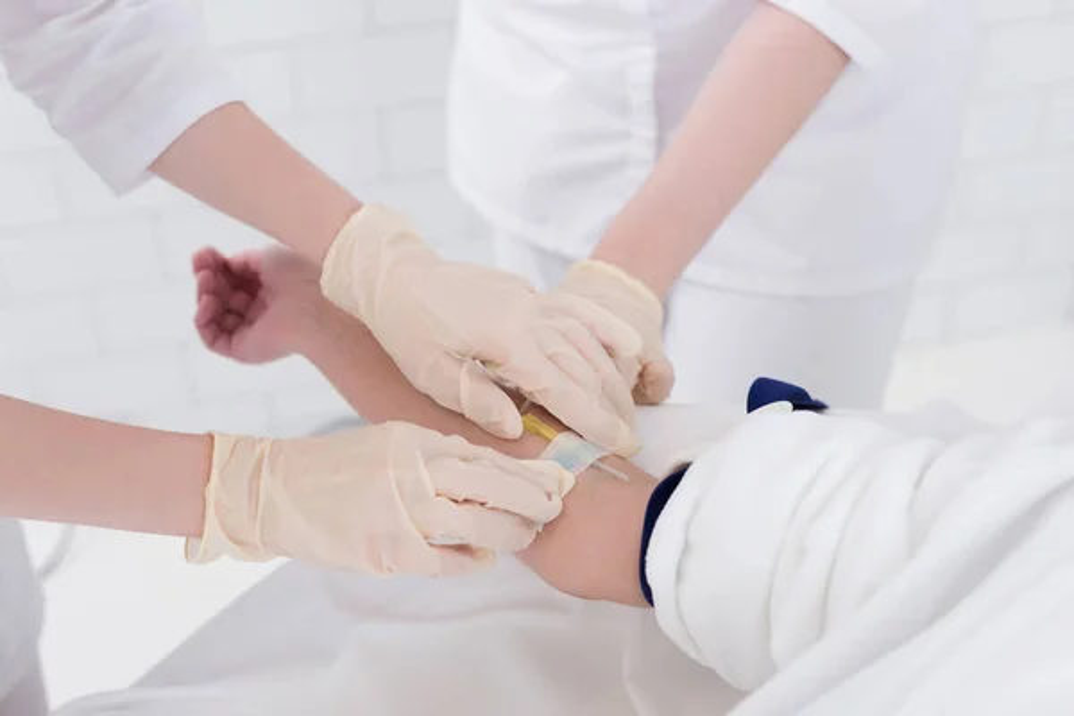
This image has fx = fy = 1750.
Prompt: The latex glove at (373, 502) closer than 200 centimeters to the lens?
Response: Yes.

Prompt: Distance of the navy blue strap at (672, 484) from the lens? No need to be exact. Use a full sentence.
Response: The navy blue strap at (672, 484) sits 94 centimeters from the camera.

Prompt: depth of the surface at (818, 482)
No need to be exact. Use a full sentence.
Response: The estimated depth of the surface at (818, 482) from the camera is 86 centimeters.

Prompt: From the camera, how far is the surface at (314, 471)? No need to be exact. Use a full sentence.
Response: The surface at (314, 471) appears at a camera distance of 93 centimeters.

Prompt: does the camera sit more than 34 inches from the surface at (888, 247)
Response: Yes.

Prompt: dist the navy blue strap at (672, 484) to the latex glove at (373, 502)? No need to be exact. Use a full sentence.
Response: The distance from the navy blue strap at (672, 484) to the latex glove at (373, 502) is 16 centimeters.

